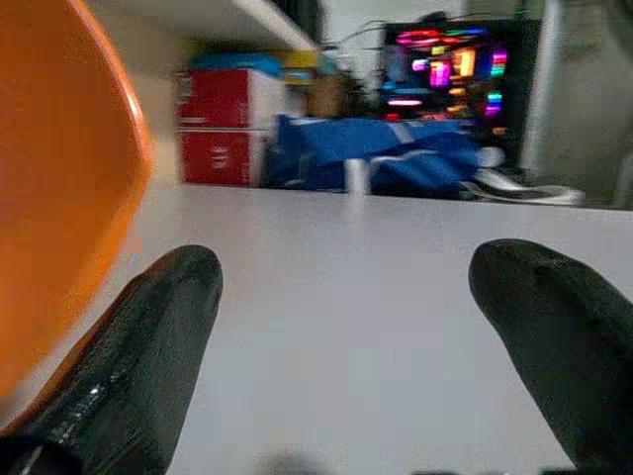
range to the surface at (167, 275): 3.0 inches
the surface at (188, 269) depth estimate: 3.2 inches
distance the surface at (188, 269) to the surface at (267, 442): 3.4 inches
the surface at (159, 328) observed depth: 2.6 inches
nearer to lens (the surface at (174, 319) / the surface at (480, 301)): the surface at (174, 319)
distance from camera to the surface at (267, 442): 5.4 inches
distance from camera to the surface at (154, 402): 2.5 inches
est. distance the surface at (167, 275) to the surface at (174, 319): 0.4 inches
